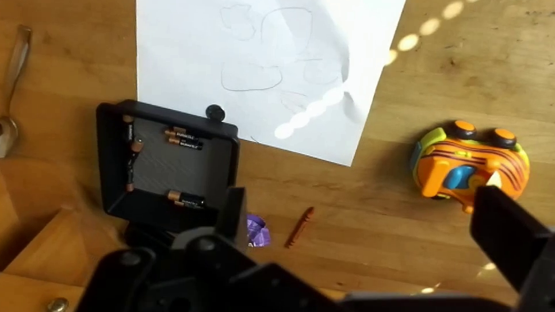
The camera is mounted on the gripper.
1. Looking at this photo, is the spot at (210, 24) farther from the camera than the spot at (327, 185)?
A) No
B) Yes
A
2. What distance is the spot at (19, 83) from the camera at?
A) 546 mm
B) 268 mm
A
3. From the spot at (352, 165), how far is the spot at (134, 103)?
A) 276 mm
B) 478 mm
A
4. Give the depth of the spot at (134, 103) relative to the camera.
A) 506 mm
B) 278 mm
A
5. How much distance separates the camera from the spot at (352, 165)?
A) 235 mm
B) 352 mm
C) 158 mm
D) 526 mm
D
